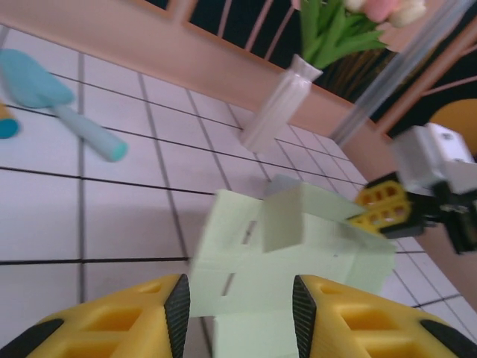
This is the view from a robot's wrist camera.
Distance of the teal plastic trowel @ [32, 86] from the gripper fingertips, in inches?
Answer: 15 inches
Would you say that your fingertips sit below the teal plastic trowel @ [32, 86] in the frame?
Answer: yes
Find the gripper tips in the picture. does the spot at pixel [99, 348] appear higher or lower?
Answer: lower
